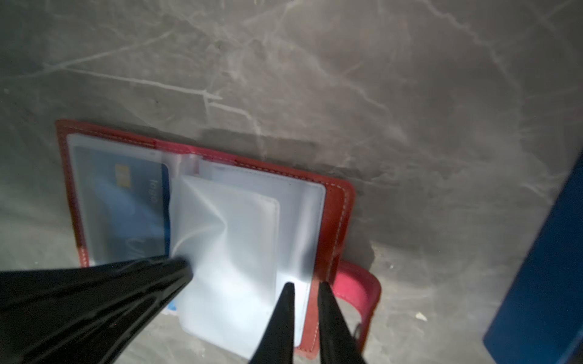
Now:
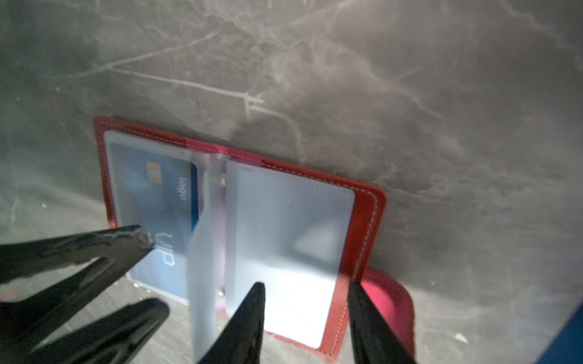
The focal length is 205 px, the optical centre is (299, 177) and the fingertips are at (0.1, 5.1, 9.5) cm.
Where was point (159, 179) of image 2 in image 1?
[129, 182]
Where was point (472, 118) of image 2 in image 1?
[412, 108]
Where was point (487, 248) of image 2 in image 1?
[436, 228]
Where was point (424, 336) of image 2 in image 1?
[388, 319]
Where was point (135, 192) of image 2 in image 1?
[103, 197]
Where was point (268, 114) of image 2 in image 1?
[228, 110]
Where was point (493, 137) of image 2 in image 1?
[431, 125]
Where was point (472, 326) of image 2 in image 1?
[429, 304]
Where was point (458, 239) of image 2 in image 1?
[410, 222]
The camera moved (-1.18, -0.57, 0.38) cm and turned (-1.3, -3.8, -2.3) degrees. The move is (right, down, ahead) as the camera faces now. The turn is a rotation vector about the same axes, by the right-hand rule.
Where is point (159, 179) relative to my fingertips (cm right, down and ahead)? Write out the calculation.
Match in image 1: (129, 182)
Lens distortion: small
With the camera's turn undone = (129, 182) rotated by (1.3, 3.8, 2.3) degrees = (151, 171)
Shift in x = 151 - 159 = -8 px, too small to triangulate
Depth by eye: about 10.9 cm
Right of the camera = (x - centre x) * depth / focal length = (159 - 299) * 10.9 / 205 = -7.4 cm
Down from the camera = (y - centre y) * depth / focal length = (179 - 177) * 10.9 / 205 = 0.1 cm
From the fingertips = (right, down, depth) - fingertips = (-7.4, 0.1, 10.9) - (0.1, 5.1, 9.5) = (-7.5, -5.0, 1.4) cm
If I closed now, would that point be between the fingertips? no
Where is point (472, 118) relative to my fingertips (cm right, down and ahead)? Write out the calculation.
Match in image 1: (412, 108)
Lens distortion: small
With the camera's turn undone = (412, 108) rotated by (1.3, 3.8, 2.3) degrees = (434, 105)
Shift in x = 434 - 472 = -38 px
Pixels from centre = 434 - 299 = 135 px
Depth = (focal length * move right - pixels from centre * move ahead) / shift = (205 * (-1.18) - 135 * 0.38) / (-38) = (-241.9 - 51.3) / (-38) = -293.2 / (-38) = 7.7 cm
Right of the camera = (x - centre x) * depth / focal length = (472 - 299) * 7.7 / 205 = 6.5 cm
Down from the camera = (y - centre y) * depth / focal length = (118 - 177) * 7.7 / 205 = -2.2 cm
From the fingertips = (right, down, depth) - fingertips = (6.5, -2.2, 7.7) - (0.1, 5.1, 9.5) = (6.4, -7.3, -1.8) cm
If I closed now, would that point be between the fingertips? no
